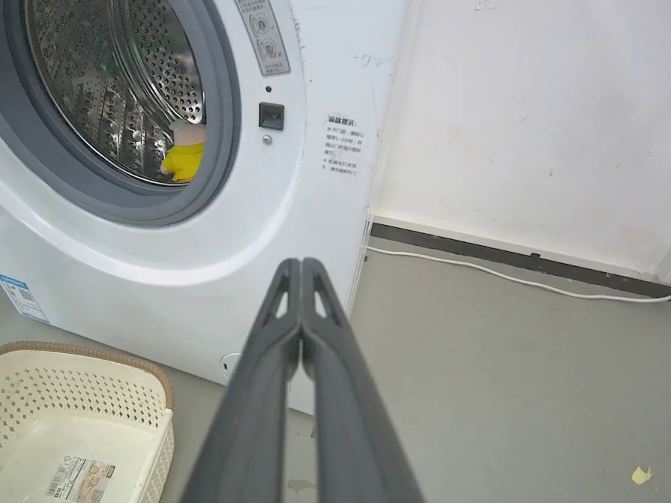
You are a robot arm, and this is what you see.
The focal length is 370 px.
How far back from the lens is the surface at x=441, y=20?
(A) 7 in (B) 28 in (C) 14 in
(B)
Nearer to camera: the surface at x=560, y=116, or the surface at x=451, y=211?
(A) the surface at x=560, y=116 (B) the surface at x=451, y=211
(A)
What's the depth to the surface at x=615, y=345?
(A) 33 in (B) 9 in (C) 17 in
(A)
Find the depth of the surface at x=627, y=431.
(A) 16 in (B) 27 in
(B)
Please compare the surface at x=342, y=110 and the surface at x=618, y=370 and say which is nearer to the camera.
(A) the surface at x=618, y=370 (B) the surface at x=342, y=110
(B)
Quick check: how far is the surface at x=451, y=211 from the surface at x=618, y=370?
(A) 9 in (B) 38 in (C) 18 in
(C)
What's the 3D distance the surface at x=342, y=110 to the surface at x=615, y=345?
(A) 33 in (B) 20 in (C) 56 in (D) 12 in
(A)
